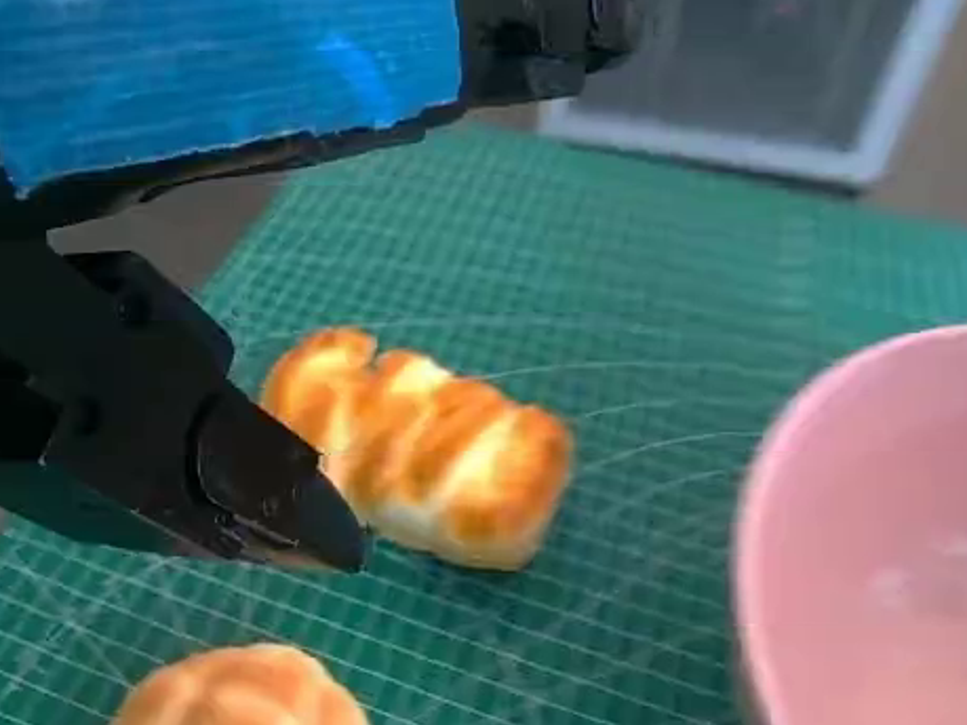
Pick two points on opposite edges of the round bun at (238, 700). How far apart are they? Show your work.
Real size ≈ 6.2 cm
Endpoints: (123, 700), (357, 700)
Size in the image = 357 - 123 = 234 px
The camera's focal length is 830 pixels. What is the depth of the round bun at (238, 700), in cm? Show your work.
Distance from the camera = focal length * real size / size in the image = 830 * 6.2 / 234 = 22.0 cm
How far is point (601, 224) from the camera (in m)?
0.421
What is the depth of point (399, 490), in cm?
26.8
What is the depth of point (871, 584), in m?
0.264
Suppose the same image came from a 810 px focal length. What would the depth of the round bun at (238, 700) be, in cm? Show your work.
Distance from the camera = focal length * real size / size in the image = 810 * 6.2 / 234 = 21.5 cm
